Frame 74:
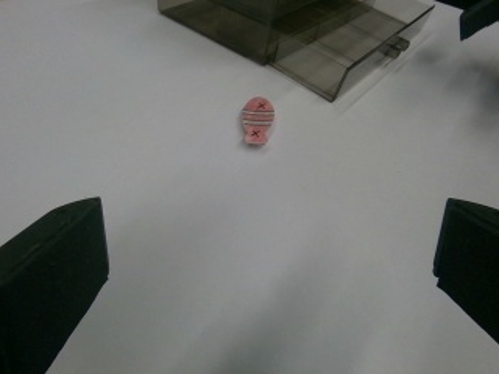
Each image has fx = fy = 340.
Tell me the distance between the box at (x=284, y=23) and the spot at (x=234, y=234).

19.3 centimetres

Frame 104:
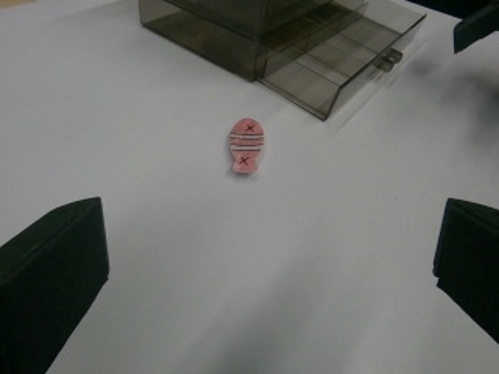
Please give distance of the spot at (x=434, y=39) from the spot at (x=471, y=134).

18.0 centimetres

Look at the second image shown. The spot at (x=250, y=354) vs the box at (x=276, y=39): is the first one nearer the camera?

Yes

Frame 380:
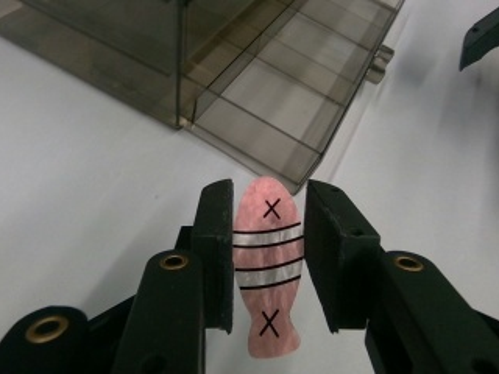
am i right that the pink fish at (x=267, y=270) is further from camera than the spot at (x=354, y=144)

No

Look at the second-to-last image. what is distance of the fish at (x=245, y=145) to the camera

22.1 centimetres

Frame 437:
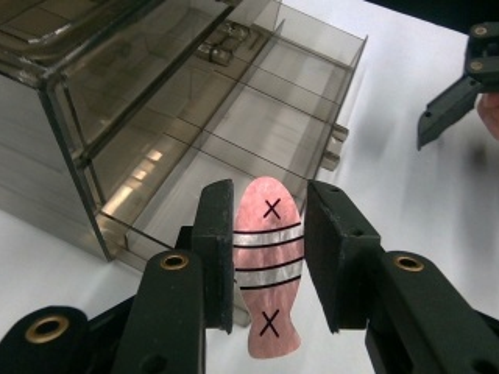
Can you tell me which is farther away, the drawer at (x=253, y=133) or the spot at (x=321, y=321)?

The drawer at (x=253, y=133)

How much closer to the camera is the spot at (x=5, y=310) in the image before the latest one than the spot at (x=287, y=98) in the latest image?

12.2 centimetres

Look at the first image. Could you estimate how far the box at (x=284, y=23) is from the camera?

28.1 centimetres

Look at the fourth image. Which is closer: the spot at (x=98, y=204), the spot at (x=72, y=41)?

The spot at (x=72, y=41)

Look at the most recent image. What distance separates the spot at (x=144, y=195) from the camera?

16.7 centimetres

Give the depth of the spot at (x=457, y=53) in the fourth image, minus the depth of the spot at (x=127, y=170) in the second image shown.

12.6 centimetres

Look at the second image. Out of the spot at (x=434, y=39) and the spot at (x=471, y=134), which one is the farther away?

The spot at (x=434, y=39)

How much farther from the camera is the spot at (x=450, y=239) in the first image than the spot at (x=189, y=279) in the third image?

2.3 centimetres

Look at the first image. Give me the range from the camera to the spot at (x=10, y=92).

22.5 centimetres

